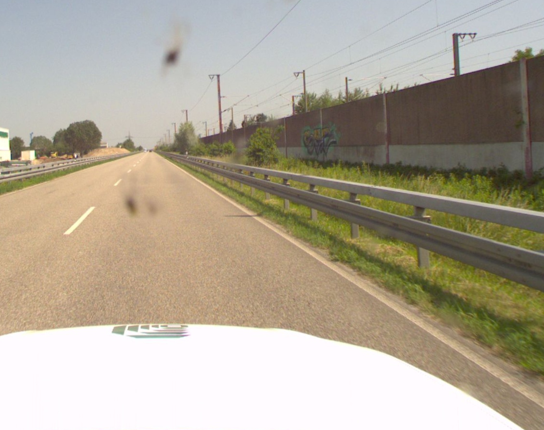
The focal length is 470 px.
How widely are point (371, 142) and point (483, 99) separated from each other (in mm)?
7523

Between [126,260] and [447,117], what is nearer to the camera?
[126,260]

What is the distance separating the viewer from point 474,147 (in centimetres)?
1687

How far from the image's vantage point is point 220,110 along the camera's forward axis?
6648cm

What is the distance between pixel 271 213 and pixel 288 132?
25.6 metres

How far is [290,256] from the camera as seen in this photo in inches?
277

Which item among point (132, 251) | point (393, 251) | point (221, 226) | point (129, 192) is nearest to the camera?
point (132, 251)

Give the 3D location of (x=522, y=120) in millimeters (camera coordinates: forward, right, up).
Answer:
(14866, 6495, 2677)

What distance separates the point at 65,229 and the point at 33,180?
1470cm

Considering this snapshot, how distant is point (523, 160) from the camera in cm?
1513

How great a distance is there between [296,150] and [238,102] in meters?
35.6

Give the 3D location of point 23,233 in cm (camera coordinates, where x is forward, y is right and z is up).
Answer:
(792, -456, -42)

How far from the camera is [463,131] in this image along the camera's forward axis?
17.3 m

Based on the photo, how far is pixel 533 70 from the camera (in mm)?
14296

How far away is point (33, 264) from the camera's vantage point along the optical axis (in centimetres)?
583

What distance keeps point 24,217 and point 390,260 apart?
7802 millimetres

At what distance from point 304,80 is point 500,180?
57.0 m

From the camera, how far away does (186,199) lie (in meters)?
14.4

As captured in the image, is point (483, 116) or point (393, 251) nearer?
point (393, 251)

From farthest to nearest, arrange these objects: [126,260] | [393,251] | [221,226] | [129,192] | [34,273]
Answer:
[129,192] → [221,226] → [393,251] → [126,260] → [34,273]

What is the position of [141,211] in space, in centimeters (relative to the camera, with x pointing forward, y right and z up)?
(1140, -328, 4)

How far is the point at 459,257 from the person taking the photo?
545cm

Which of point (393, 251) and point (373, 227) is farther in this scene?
point (393, 251)
